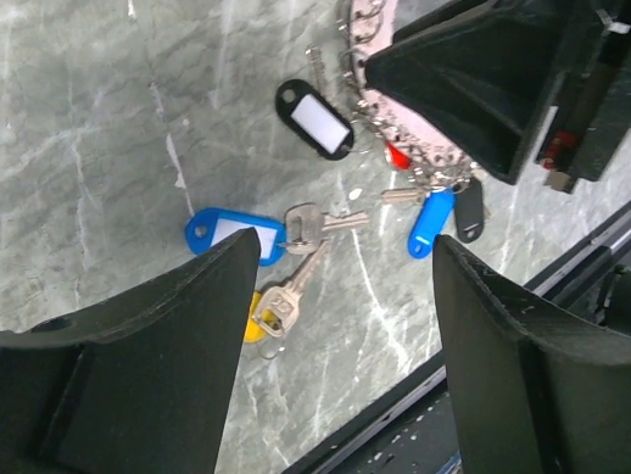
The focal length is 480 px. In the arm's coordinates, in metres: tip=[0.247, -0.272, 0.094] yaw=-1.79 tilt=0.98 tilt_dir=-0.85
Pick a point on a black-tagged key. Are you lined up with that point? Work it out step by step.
Black-tagged key: at (303, 109)
Going straight down, the gripper lands at: (229, 202)
Error right in the picture ≈ 0.036 m
Error up in the picture ≈ 0.042 m
Picture right, in the arm's axes = (cos(yaw), sin(yaw)) = (cos(-1.79), sin(-1.79)) = (-0.217, -0.976)
Picture up, in the arm's axes = (-sin(yaw), cos(yaw)) = (0.976, -0.217)
Move = error right × picture right + error up × picture up = 0.036 × (-0.217, -0.976) + 0.042 × (0.976, -0.217) = (0.033, -0.044) m
Goal = tip + move = (0.247, -0.272) + (0.033, -0.044) = (0.280, -0.316) m
Distance to move = √(0.033² + (-0.044)²) = 0.055 m
Lined up (within 0.02 m)? 0.055 ≥ 0.02, so no
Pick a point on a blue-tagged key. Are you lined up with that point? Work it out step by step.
Blue-tagged key: at (439, 206)
Going straight down, the gripper lands at: (229, 202)
Error right in the picture ≈ 0.132 m
Error up in the picture ≈ -0.017 m
Picture right, in the arm's axes = (cos(yaw), sin(yaw)) = (cos(-1.79), sin(-1.79)) = (-0.217, -0.976)
Picture up, in the arm's axes = (-sin(yaw), cos(yaw)) = (0.976, -0.217)
Move = error right × picture right + error up × picture up = 0.132 × (-0.217, -0.976) + (-0.017) × (0.976, -0.217) = (-0.045, -0.125) m
Goal = tip + move = (0.247, -0.272) + (-0.045, -0.125) = (0.202, -0.397) m
Distance to move = √((-0.045)² + (-0.125)²) = 0.133 m
Lined up (within 0.02 m)? 0.133 ≥ 0.02, so no
